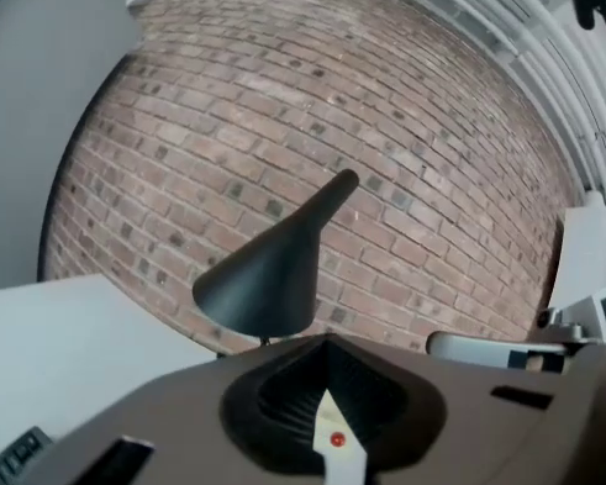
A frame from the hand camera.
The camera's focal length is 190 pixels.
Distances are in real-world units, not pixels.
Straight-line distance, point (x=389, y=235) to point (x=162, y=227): 59 cm.
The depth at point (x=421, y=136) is 45 cm.
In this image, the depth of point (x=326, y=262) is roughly 45 cm.
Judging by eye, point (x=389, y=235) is 45 cm from the camera.
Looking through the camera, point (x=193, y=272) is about 43 cm away.
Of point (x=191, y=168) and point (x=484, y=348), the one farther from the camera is point (x=191, y=168).
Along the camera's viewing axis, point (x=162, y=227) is 43 cm out.
